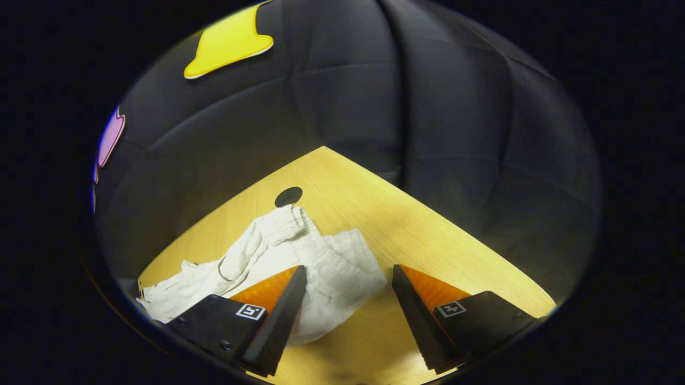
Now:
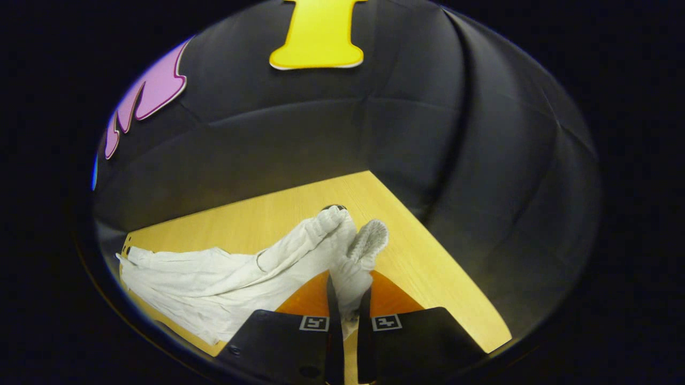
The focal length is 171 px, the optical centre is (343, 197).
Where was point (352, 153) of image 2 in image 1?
[297, 132]
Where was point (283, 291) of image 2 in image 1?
hidden
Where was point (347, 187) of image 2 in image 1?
[303, 169]
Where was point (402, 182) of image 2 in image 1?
[363, 149]
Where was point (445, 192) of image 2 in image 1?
[413, 148]
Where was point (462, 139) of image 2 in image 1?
[410, 88]
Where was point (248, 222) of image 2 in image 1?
[217, 231]
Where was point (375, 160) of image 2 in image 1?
[326, 134]
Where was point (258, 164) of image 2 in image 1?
[208, 172]
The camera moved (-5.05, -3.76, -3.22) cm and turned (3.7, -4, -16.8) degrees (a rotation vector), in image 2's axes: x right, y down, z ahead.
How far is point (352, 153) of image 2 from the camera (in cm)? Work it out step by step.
In image 1: (297, 132)
Lens distortion: too large to triangulate
Depth by eye ~ 37.5 cm
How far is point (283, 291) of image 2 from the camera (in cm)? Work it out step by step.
In image 1: hidden, so can't triangulate
Depth by eye ~ 18.2 cm
